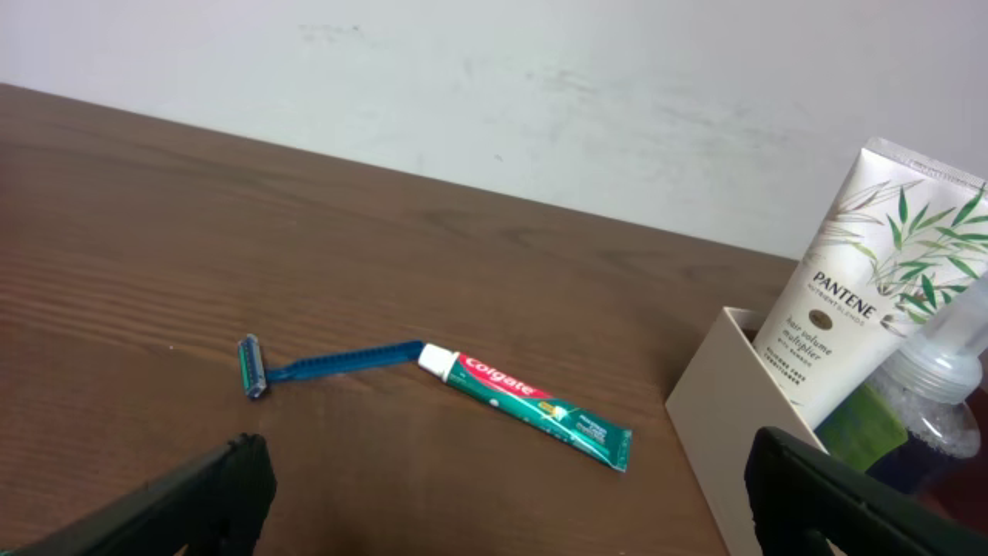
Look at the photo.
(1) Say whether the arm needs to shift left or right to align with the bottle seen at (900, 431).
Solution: Right.
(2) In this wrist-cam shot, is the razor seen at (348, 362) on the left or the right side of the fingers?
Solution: Confirmed: left.
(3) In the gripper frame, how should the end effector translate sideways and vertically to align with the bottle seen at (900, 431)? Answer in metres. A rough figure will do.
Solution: Shift 0.21 m to the right and 0.11 m down.
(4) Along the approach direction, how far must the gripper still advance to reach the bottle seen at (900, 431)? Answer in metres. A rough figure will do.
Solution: 0.13 m more.
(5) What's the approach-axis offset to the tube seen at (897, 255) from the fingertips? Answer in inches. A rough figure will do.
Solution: 6 in along the approach axis.
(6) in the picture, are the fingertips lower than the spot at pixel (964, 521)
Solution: No.
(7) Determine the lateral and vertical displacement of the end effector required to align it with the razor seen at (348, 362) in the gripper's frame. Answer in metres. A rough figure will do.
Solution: The sideways and vertical offset from the gripper's axis to the razor seen at (348, 362) is 0.10 m to the left and 0.12 m down.
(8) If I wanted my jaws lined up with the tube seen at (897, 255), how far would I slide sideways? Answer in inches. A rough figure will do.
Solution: Just about 7 in to the right.
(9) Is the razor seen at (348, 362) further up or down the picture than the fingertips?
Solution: The razor seen at (348, 362) is further up in the picture.
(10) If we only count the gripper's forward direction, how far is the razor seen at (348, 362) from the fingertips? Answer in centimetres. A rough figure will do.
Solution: Approximately 20 cm.
